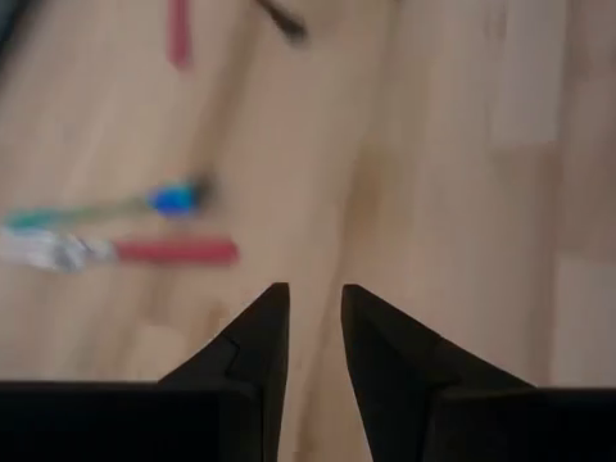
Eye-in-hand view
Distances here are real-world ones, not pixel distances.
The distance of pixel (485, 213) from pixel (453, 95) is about 100 millimetres.
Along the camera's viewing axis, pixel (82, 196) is 345 millimetres out.
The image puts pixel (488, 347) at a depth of 266 millimetres.
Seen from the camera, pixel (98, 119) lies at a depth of 372 millimetres.
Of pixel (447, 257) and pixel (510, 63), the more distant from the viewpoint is pixel (510, 63).
